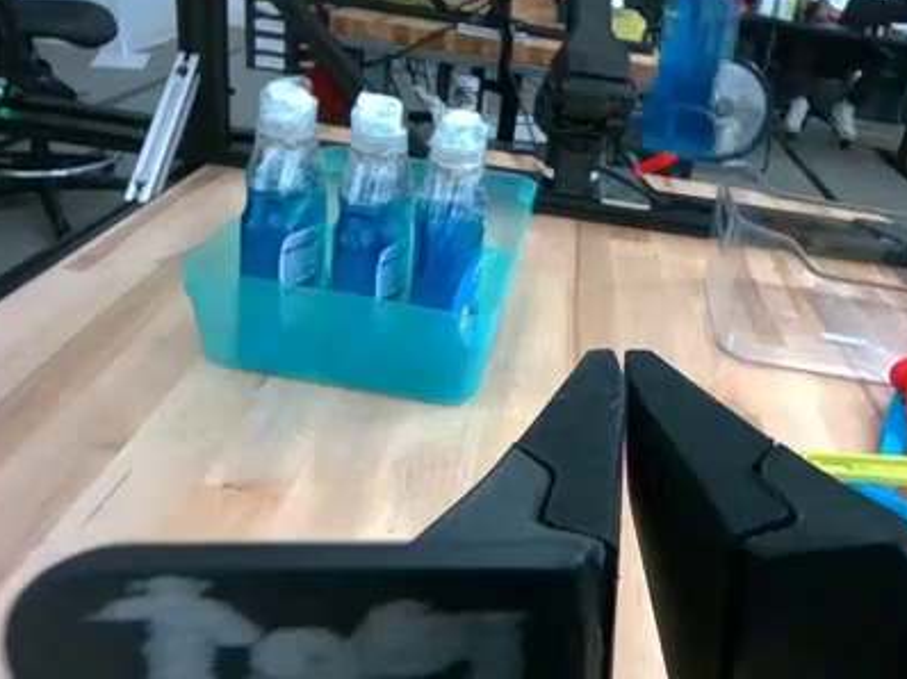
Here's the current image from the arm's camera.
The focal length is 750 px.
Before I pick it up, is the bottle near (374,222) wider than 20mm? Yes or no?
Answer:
yes
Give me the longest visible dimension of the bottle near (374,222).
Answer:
111mm
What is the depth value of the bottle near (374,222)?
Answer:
407mm
